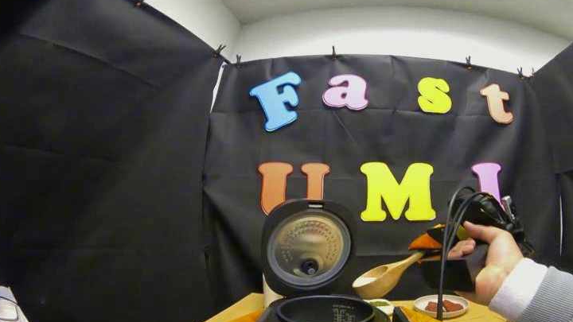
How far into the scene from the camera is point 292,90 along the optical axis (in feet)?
4.30

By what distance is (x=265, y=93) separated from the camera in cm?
132.6

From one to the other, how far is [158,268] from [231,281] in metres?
0.37

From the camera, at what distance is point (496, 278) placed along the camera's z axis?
0.15 m

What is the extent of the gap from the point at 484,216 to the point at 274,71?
133.9 centimetres

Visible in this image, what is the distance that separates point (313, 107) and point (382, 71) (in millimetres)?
448

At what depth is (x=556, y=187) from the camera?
73.5 centimetres

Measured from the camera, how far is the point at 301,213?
20.87 inches

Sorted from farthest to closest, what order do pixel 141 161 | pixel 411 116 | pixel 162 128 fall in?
pixel 411 116
pixel 162 128
pixel 141 161

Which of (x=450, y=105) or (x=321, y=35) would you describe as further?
(x=321, y=35)

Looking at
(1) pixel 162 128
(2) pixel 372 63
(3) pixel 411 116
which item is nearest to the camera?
(1) pixel 162 128

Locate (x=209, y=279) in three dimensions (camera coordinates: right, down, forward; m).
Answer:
(-0.404, 0.616, 1.065)

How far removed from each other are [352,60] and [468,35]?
130.6cm

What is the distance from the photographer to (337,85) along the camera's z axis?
4.177ft

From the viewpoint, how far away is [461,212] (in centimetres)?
25.7

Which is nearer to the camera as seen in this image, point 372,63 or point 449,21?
point 372,63

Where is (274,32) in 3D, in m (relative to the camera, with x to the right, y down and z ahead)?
(-0.185, -1.376, 2.117)

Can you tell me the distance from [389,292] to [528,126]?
1294mm

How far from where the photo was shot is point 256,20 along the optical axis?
7.508 feet

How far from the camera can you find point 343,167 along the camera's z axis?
3.827ft

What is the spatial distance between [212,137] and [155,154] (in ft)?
1.13

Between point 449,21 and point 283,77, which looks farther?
point 449,21

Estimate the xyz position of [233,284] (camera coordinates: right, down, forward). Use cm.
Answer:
(-28.1, 63.5, 105.2)
